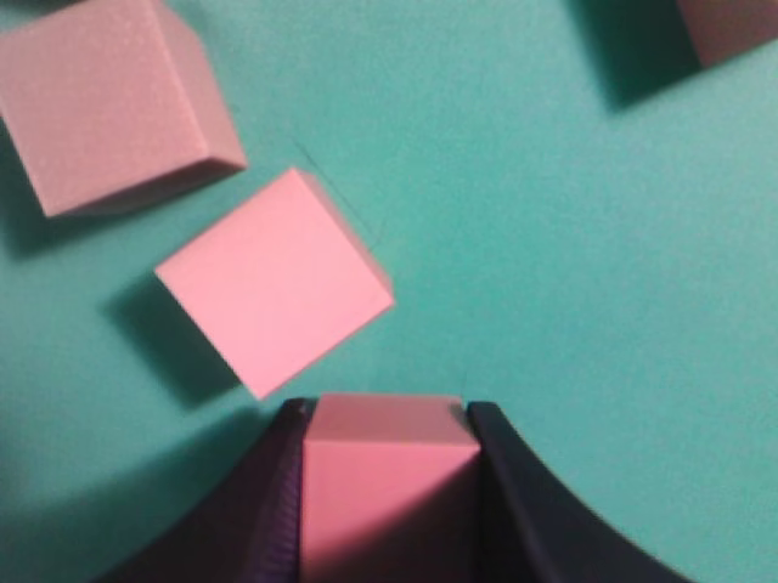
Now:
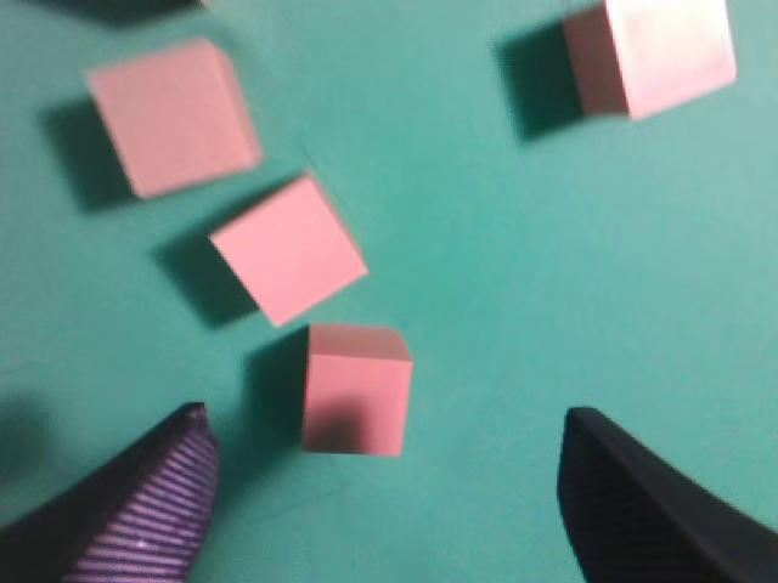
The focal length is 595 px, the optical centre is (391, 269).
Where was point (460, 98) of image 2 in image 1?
[513, 53]
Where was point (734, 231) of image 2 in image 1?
out of view
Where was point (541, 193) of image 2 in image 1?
[647, 179]
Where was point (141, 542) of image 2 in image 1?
on the gripper
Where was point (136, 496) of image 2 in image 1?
on the gripper
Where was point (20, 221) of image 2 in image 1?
out of view
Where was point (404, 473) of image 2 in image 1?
out of view
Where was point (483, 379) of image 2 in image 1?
[586, 463]
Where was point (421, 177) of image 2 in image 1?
[467, 171]
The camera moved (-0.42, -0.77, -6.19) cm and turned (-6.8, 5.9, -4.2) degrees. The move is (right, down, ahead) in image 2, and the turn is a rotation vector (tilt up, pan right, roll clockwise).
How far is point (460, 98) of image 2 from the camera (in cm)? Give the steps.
Match in image 1: (513, 53)
Lens distortion: small
With the camera's turn undone = (513, 53) rotated by (6.8, -5.9, 4.2) degrees = (473, -18)
Shift in y = -18 - 98 = -116 px
Pixels from centre = -18 - 269 = -287 px
Depth = (focal length * move down - pixels from centre * move ahead) / shift = (595 * (-0.77) - (-287) * (-6.19)) / (-116) = (-458.15 - 1776.53) / (-116) = -2234.68 / (-116) = 19.3 cm
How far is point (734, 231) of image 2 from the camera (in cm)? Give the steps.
Match in image 1: out of view, so can't triangulate
Estimated depth ~ 21.3 cm
